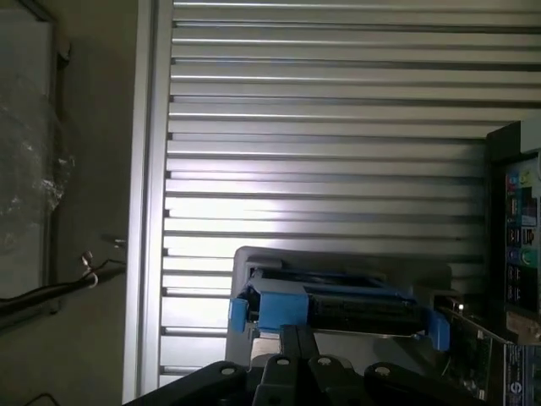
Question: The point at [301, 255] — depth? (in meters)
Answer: 0.331 m

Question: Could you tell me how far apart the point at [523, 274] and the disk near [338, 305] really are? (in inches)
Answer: 8.4 in

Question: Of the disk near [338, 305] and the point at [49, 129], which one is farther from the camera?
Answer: the point at [49, 129]

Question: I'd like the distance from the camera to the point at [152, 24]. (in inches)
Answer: 13.8 in

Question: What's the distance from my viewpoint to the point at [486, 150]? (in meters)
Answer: 0.327 m

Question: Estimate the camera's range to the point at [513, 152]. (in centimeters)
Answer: 28.8 cm

